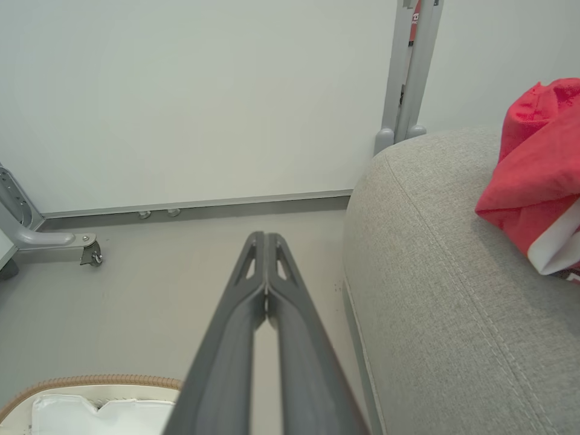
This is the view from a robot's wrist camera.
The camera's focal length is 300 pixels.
Q1. Which would the camera see as farther away: the point at 182,147 or the point at 577,249?
A1. The point at 182,147.

Q2. camera to the point at 576,274 distance pls
A2. Around 21.4 centimeters.

Q3. Of the point at 513,270 and the point at 205,86, which has the smaller depth?
A3. The point at 513,270.

Q4. How far into the scene is the point at 350,270, counting from the camera?
A4. Around 47.4 centimeters.

